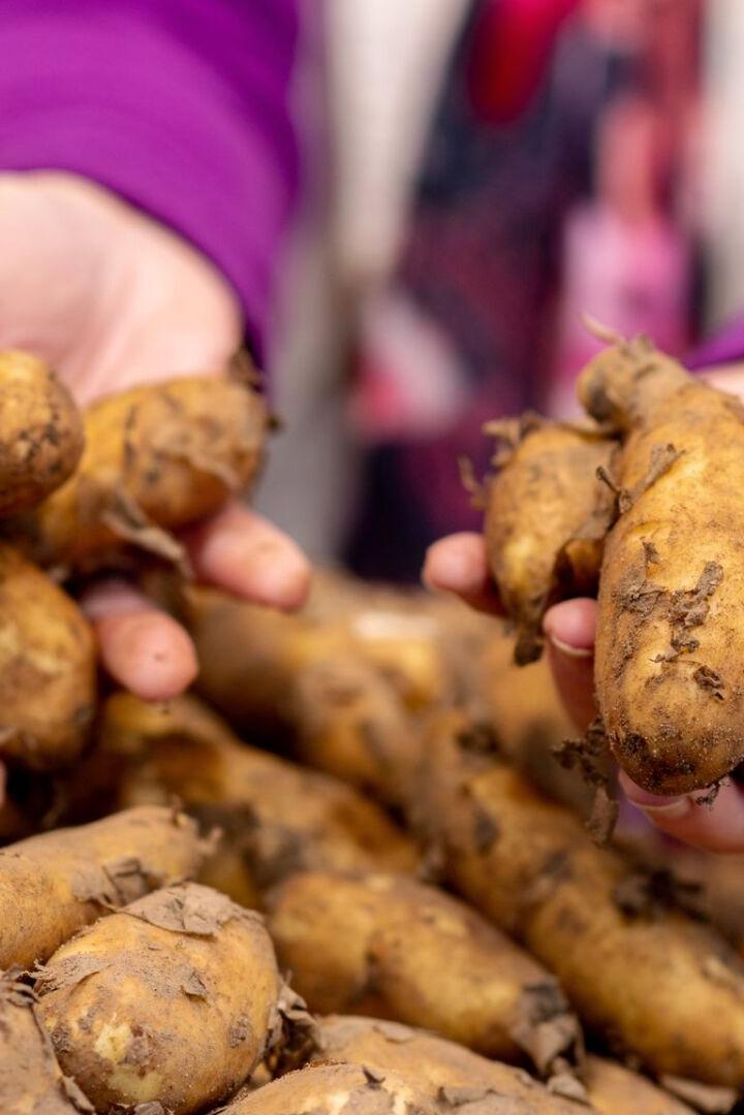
The brown potato @ (x=415, y=963) — how long is it (centimetres)? No need to be exact. Don't use digits.

Eight centimetres

Can you measure the brown potato @ (x=415, y=963) to the potato @ (x=249, y=792) (centimetres)? No need to be exact. Don't use digits.

Nine centimetres

Estimate the distance from the camera to the potato @ (x=249, y=792). In centimetres, please. No need to be exact. Don't use digits.

Fifty-three centimetres

